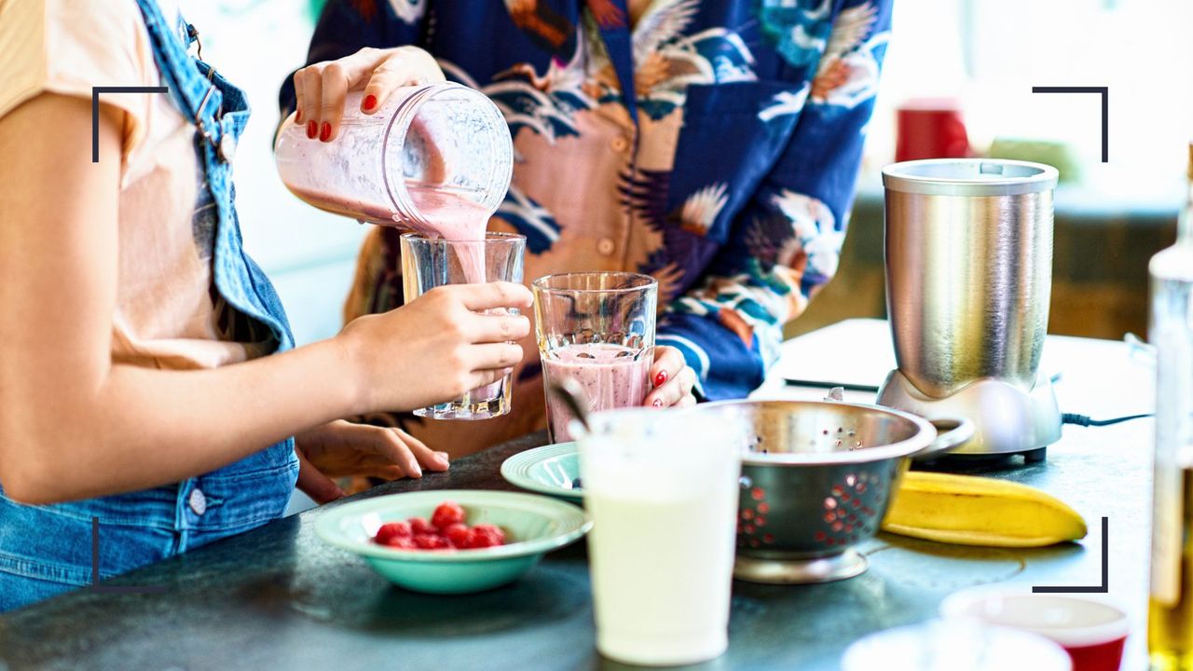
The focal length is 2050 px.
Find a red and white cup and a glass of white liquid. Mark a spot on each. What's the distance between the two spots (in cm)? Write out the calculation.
Red and white cup: at (1050, 621), depth ≈ 125.1 cm
Glass of white liquid: at (661, 530), depth ≈ 122.9 cm
Gap across the image ≈ 24.5 cm
Depth gap = 125.1 − 122.9 = 2.2 cm
Total distance = √(gap across the image² + depth gap²) = √(24.5² + 2.2²) = 24.6 cm
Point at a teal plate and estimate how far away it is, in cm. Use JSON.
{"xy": [456, 566], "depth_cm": 135.2}
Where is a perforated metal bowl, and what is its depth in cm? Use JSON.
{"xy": [822, 483], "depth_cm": 136.2}
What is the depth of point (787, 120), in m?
2.136
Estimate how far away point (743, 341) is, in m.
2.045
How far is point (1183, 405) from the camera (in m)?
1.255
